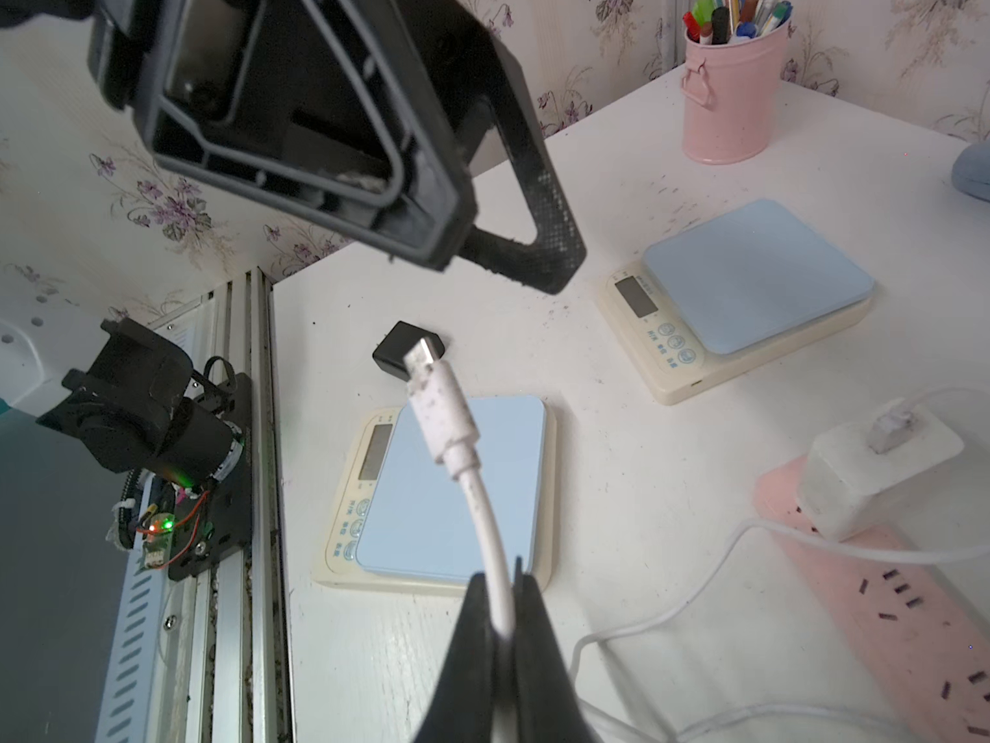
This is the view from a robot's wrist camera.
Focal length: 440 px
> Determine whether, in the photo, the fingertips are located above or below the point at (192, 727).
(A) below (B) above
(B)
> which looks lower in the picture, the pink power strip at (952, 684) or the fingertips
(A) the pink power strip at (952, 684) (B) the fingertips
(A)
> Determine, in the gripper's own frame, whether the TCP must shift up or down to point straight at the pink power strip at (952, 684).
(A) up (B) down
(B)
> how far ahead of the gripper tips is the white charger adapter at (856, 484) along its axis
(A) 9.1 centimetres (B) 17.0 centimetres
(A)
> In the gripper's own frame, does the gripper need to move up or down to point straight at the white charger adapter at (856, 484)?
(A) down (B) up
(A)
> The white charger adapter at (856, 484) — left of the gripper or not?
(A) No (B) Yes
(A)
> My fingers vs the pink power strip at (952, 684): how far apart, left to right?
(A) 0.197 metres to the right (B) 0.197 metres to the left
(A)
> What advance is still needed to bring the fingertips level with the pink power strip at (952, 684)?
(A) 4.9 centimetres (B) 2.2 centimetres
(A)
